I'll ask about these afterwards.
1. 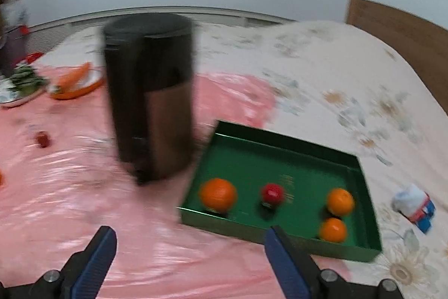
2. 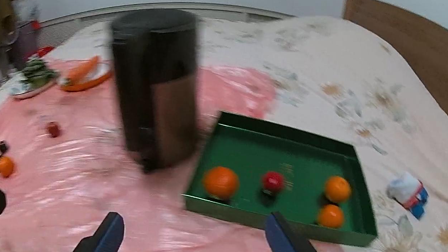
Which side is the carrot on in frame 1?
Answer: left
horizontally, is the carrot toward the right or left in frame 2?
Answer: left
